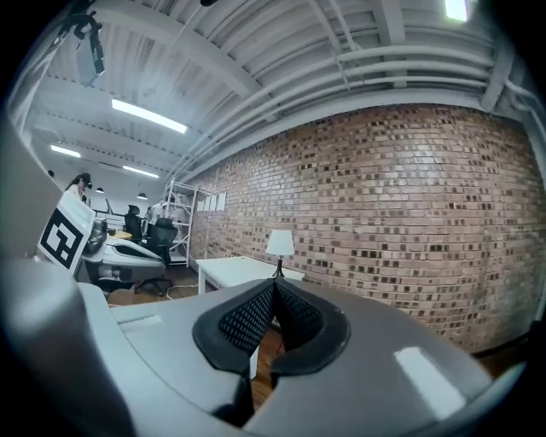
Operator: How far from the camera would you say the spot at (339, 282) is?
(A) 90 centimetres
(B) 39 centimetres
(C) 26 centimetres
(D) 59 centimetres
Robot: (A) 90 centimetres
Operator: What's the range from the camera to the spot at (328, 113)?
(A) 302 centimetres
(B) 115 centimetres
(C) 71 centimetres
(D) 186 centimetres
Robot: (B) 115 centimetres
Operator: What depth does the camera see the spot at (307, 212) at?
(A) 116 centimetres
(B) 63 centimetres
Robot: (A) 116 centimetres
